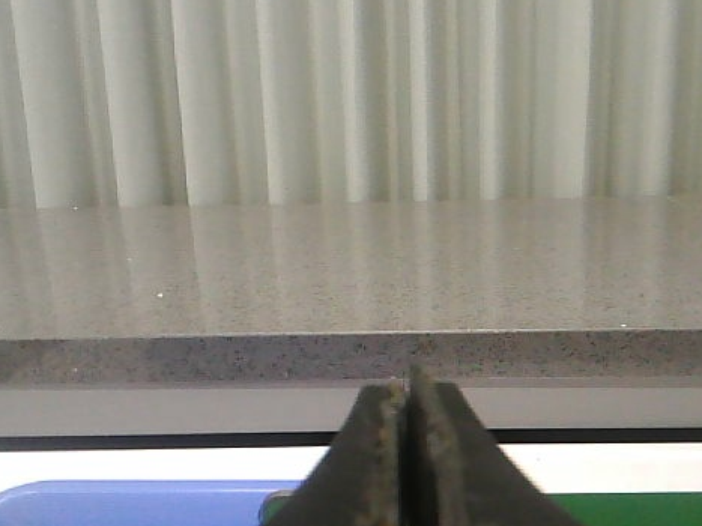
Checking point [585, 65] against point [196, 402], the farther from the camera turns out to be point [585, 65].
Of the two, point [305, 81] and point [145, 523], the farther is point [305, 81].
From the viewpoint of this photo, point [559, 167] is 104.1 cm away.
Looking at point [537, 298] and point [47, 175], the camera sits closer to point [537, 298].
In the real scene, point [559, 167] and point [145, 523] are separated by 76.4 cm, point to point.
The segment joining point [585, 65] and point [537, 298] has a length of 49.0 cm.
